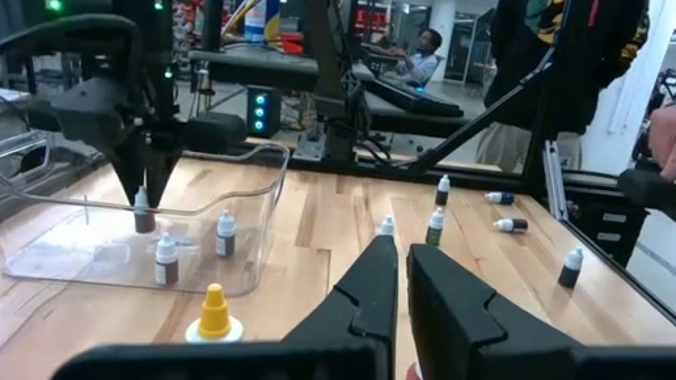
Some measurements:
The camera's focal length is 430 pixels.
> does the surface at (x=438, y=298) exceed 20 centimeters in distance from the camera
Write 1 for yes and 0 for no.
0
> What's the range from the camera to the surface at (x=470, y=291)?
I'd say 7.4 centimeters.
> Please tell me the depth of the surface at (x=495, y=304) as seen from the camera.
Estimated at 6.9 centimeters.
> Which would the camera see as farther away: the surface at (x=244, y=79) or the surface at (x=404, y=359)?
Looks like the surface at (x=244, y=79).
> In the actual world, the surface at (x=244, y=79) is how far from the surface at (x=404, y=359)?
Somewhere around 62.5 centimeters.
> What's the range from the camera to the surface at (x=391, y=113)?
75.1 centimeters or so.
